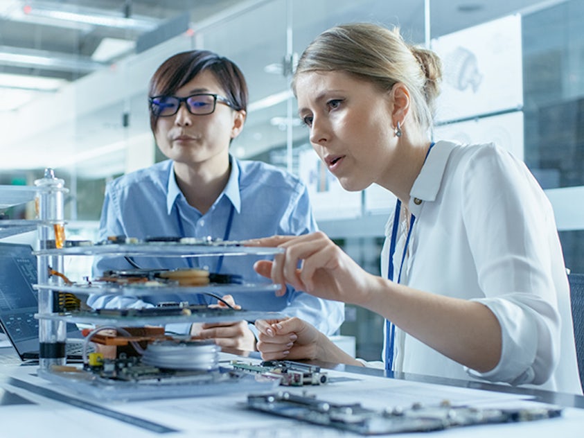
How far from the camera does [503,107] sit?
116 inches

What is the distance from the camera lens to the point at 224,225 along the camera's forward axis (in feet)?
7.48

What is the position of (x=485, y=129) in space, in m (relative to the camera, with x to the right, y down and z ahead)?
(0.78, -0.36, 2.97)

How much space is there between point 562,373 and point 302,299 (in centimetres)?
87

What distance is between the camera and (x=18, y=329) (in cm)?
148

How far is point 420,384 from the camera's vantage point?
1045 mm

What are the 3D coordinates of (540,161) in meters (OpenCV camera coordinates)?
(0.98, -0.23, 2.91)

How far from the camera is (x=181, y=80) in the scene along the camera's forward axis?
2.23m

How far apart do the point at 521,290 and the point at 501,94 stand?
1957 millimetres

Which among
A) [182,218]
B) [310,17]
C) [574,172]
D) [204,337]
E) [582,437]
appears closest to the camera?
[582,437]

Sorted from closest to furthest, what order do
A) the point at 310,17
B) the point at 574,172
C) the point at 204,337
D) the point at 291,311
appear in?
1. the point at 204,337
2. the point at 291,311
3. the point at 574,172
4. the point at 310,17

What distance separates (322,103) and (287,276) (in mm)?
523

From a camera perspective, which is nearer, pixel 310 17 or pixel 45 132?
pixel 310 17

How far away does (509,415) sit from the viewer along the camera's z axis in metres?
0.77

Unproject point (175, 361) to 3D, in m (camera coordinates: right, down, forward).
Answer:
(-0.15, 0.18, 0.95)

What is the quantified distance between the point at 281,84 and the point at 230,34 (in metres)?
0.81

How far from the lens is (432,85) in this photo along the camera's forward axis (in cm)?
162

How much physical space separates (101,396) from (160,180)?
5.09 ft

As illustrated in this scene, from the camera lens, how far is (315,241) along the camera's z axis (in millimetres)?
985

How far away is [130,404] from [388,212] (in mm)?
2697

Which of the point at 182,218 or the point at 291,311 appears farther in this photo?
the point at 182,218

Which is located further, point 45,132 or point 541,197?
point 45,132

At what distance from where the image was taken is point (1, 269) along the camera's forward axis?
1604mm
